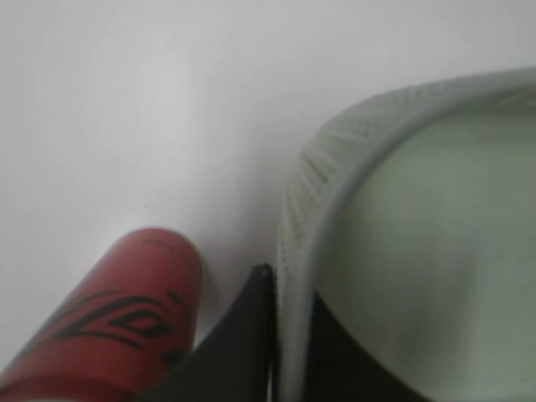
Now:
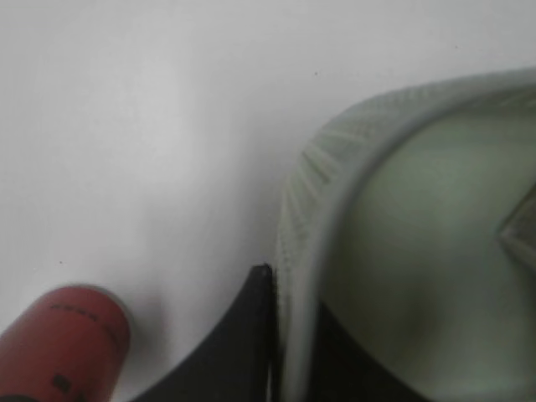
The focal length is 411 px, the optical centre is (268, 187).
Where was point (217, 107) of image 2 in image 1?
[296, 77]
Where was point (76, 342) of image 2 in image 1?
[169, 267]
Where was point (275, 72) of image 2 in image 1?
[351, 49]
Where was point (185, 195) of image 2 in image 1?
[259, 154]
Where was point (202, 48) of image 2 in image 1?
[290, 22]
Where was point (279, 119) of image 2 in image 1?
[350, 93]
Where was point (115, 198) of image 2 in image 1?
[197, 150]
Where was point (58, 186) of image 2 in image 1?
[148, 134]
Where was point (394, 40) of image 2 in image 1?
[460, 31]
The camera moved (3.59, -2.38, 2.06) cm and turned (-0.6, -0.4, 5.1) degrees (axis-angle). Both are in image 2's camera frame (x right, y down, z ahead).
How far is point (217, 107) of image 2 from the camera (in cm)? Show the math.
In image 1: (296, 77)
Lens distortion: small
Corrected for the turn = (296, 77) rotated by (0.6, 0.4, -5.1) degrees = (289, 70)
Shift in x = 289 - 217 = 72 px
Pixels from centre = 289 - 268 = 21 px
Depth = (focal length × move right - pixels from centre × move ahead) / shift = (411 × 3.59 - 21 × 2.06) / 72 = (1475.49 - 43.26) / 72 = 1432.23 / 72 = 19.9 cm
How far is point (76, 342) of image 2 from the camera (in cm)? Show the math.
In image 1: (169, 267)
Lens distortion: small
Corrected for the turn = (169, 267) rotated by (0.6, 0.4, -5.1) degrees = (180, 271)
Shift in x = 180 - 76 = 104 px
Pixels from centre = 180 - 268 = -88 px
Depth = (focal length × move right - pixels from centre × move ahead) / shift = (411 × 3.59 - (-88) × 2.06) / 104 = (1475.49 - (-181.28)) / 104 = 1656.77 / 104 = 15.9 cm
